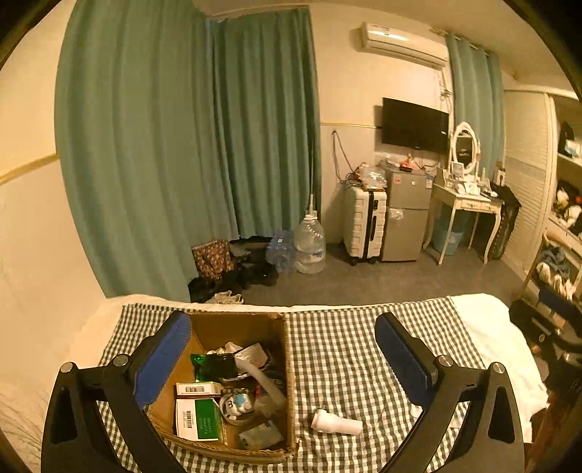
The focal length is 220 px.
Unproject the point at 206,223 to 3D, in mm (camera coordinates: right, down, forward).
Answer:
(-609, -212, 1741)

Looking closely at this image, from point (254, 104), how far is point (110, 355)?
196.5 centimetres

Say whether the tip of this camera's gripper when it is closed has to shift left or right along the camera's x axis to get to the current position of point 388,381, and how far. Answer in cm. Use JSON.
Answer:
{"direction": "right", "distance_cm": 23.3}

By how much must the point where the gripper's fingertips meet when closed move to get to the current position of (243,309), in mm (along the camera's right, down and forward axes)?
(-106, 131, 467)

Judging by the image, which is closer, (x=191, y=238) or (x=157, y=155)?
(x=157, y=155)

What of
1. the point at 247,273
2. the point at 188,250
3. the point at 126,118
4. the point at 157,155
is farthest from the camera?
the point at 247,273

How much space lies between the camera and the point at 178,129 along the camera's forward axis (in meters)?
1.16

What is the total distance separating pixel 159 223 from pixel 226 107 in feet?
4.10

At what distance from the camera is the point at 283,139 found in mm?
1765

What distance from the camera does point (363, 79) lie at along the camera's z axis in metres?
1.39

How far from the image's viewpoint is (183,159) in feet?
4.25

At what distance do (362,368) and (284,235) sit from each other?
151.1cm

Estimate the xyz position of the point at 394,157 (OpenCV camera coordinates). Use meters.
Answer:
(0.985, -0.805, 1.669)

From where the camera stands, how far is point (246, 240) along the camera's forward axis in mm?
2272

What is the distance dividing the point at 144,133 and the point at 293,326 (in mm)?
1081

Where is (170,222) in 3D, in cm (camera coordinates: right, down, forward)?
(-65.6, -16.1, 120.4)

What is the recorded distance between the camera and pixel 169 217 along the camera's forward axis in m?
1.19

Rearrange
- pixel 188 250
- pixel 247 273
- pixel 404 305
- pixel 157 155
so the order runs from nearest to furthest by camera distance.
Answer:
pixel 404 305 → pixel 157 155 → pixel 188 250 → pixel 247 273

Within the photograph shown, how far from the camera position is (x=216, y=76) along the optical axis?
1455 millimetres

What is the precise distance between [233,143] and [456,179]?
79.70 inches

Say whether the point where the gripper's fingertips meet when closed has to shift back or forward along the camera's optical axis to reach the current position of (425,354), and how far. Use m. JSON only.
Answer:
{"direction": "back", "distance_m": 0.065}

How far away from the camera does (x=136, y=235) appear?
879mm

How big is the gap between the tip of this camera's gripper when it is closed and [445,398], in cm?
10.1

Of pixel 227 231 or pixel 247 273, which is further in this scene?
pixel 227 231

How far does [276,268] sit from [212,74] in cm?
176.7

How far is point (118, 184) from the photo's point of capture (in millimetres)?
723

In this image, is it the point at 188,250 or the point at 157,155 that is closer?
the point at 157,155
